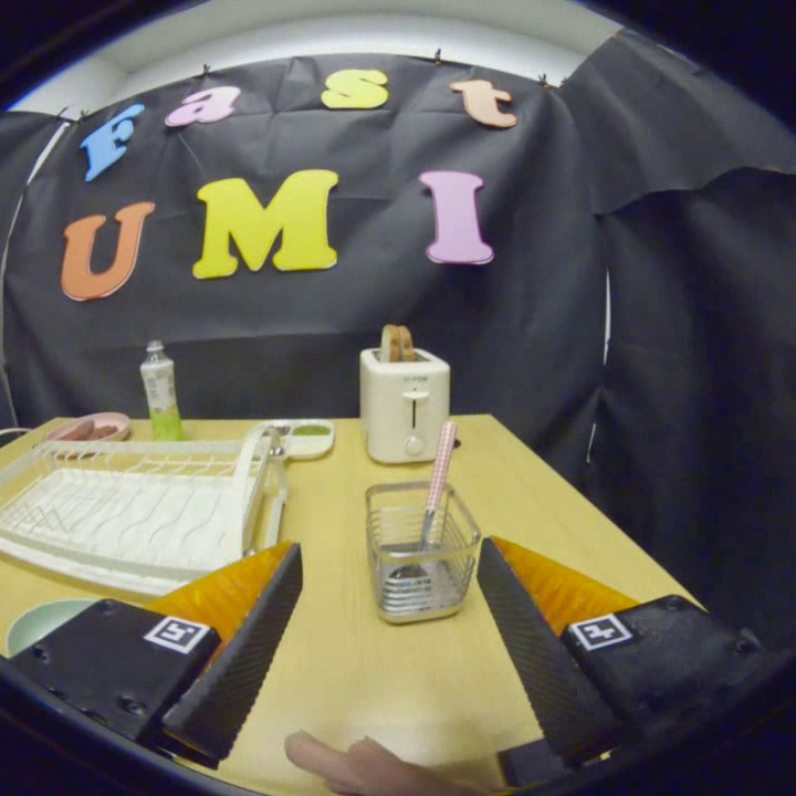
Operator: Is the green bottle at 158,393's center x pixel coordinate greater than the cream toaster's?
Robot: no
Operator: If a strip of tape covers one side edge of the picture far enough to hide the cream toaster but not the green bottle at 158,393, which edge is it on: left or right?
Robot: right
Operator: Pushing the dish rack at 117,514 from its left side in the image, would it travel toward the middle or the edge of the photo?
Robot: the middle
